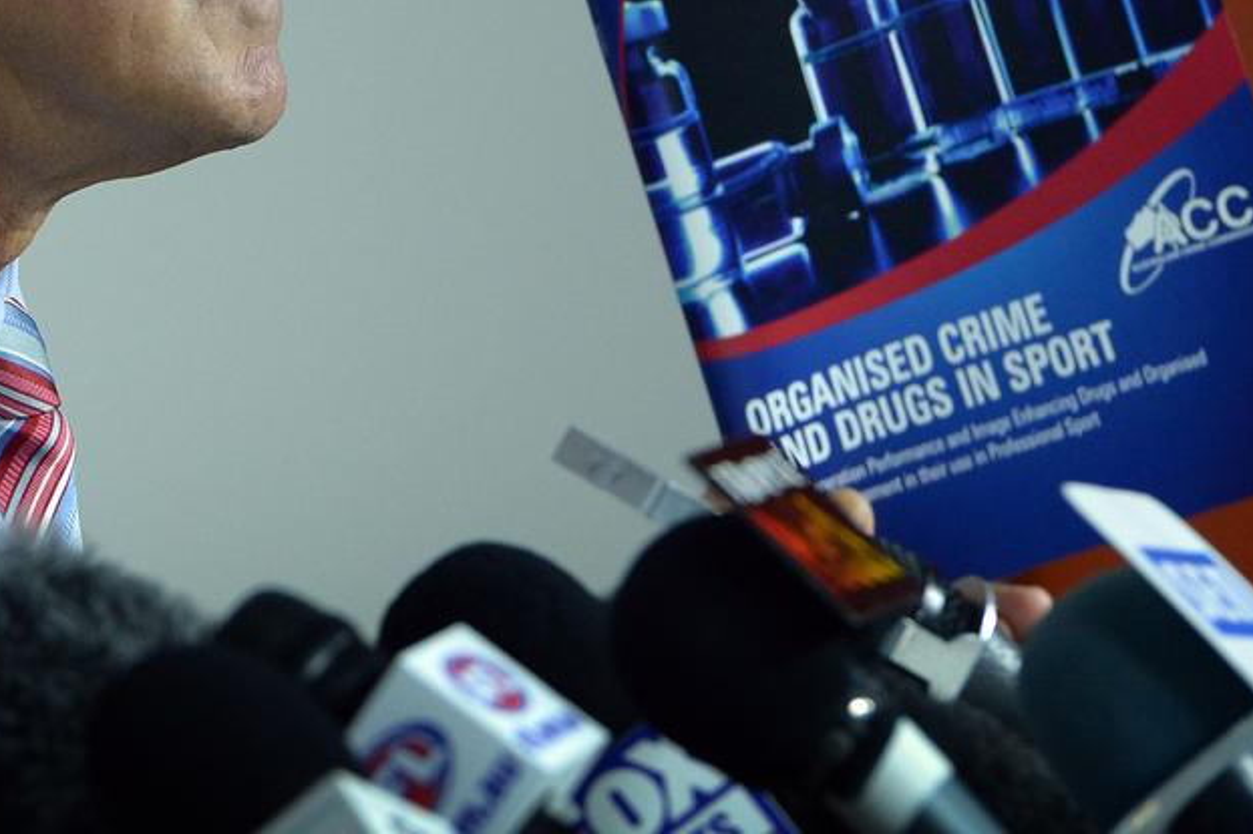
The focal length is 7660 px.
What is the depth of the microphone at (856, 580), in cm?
222.3
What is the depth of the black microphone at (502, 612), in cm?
224.9
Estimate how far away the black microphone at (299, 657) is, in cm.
213.4
